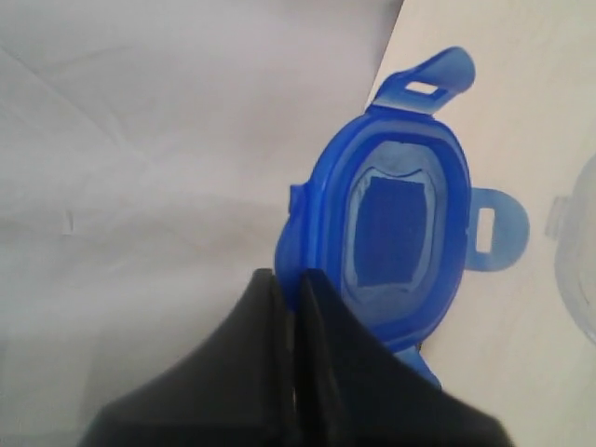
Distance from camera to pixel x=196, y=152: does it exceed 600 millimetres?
no
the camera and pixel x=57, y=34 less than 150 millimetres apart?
no
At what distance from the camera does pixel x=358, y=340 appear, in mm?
83 millimetres
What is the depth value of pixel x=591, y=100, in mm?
307 millimetres
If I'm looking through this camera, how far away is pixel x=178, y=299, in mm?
469 millimetres
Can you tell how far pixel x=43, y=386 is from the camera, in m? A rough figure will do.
0.43 metres
